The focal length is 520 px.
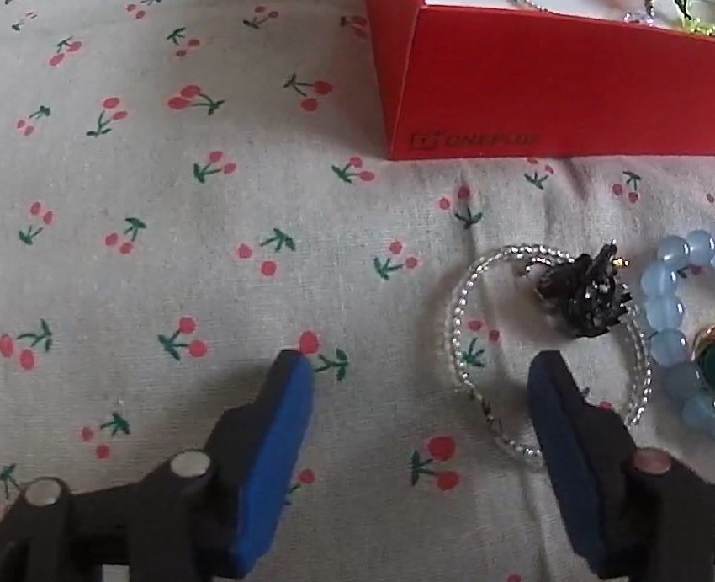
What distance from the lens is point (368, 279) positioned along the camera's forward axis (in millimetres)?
134

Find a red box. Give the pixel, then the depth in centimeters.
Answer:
(607, 99), 12.9 centimeters

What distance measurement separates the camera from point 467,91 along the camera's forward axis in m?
0.124

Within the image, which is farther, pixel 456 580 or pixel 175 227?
pixel 175 227

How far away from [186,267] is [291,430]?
2.14 inches

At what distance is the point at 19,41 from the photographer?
159 mm

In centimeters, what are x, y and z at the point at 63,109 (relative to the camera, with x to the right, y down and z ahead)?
(-10.0, -5.7, 14.5)

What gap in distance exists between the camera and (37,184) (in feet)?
0.446

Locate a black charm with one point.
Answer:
[586,289]

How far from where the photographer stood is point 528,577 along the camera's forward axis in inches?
4.11

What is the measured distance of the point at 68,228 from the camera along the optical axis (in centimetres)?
13.2

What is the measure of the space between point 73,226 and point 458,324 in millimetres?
110

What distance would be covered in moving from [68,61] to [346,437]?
0.158m

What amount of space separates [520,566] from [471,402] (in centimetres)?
4.3

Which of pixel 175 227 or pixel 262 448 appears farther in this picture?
pixel 175 227

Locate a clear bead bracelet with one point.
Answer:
[473,362]

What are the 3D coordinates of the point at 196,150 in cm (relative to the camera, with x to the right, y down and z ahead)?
(-4.7, -4.0, 14.2)

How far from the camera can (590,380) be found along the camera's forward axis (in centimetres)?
12.8

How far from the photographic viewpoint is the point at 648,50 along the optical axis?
11.0 centimetres

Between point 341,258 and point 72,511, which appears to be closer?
point 72,511
